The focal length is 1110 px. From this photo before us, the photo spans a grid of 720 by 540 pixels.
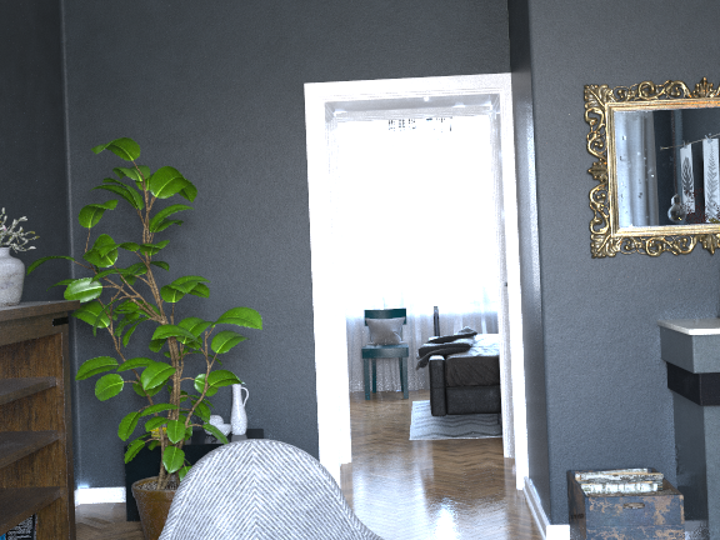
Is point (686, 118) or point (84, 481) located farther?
point (84, 481)

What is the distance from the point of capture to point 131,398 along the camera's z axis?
6222mm

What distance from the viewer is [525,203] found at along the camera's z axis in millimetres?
5503

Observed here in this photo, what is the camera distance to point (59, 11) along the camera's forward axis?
6191 mm

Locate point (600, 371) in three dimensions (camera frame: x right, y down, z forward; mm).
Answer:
(1070, 452, 4939)

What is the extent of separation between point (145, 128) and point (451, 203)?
4912 mm

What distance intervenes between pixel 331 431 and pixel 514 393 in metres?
1.02

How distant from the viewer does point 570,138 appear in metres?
4.93

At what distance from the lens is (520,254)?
593 centimetres

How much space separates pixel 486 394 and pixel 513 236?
2072 mm

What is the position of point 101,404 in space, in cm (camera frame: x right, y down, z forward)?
(-144, 75, 623)

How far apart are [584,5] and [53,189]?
2963 mm

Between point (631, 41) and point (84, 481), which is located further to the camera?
point (84, 481)

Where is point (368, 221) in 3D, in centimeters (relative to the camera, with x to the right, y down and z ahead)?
(8, -47, 1069)

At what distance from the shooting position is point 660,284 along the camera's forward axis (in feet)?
16.1

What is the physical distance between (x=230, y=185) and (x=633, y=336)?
2.42 metres

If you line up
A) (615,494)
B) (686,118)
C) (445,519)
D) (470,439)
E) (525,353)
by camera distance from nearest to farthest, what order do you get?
1. (615,494)
2. (686,118)
3. (445,519)
4. (525,353)
5. (470,439)

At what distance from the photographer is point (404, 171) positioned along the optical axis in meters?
10.6

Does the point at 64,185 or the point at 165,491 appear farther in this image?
the point at 64,185

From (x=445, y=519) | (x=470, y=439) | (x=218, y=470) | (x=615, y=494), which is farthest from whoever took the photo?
(x=470, y=439)

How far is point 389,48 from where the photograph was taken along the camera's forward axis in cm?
611

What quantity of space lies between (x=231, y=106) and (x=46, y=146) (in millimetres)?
1022

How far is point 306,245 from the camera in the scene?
6.15 metres
